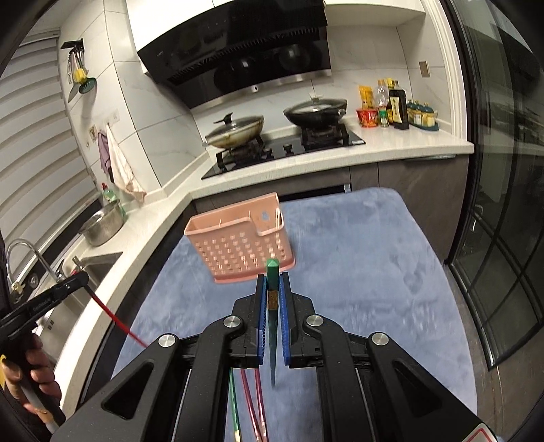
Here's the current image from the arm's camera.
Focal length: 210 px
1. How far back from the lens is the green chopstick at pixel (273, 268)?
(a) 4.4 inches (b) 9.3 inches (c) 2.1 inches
a
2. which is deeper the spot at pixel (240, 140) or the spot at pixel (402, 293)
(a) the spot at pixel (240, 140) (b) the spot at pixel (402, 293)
a
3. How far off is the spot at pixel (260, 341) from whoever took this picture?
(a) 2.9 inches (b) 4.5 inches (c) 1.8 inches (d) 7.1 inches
a
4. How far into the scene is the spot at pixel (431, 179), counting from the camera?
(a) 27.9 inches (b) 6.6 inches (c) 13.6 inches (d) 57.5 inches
a
